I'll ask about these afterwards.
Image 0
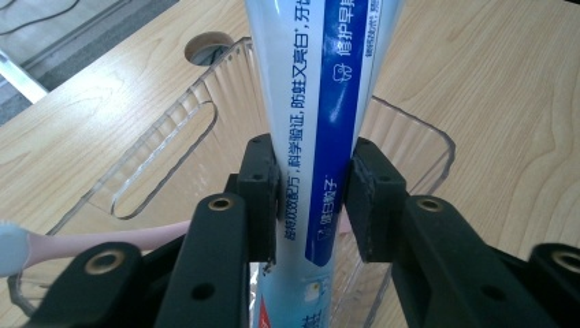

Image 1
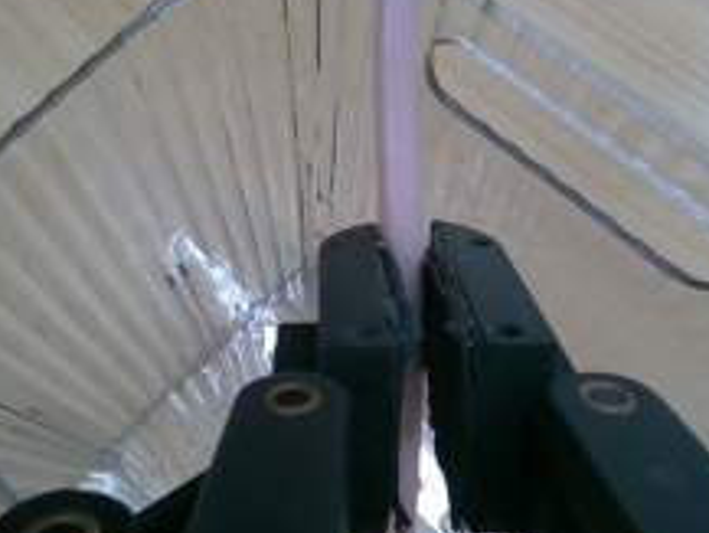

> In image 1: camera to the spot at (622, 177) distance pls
222 millimeters
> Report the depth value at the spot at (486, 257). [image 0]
58 millimeters
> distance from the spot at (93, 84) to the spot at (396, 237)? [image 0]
300 millimeters
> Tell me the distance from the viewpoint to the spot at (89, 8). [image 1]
239 millimeters
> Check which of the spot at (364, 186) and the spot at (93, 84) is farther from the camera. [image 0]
the spot at (93, 84)
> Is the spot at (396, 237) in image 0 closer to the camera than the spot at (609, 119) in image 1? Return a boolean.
true
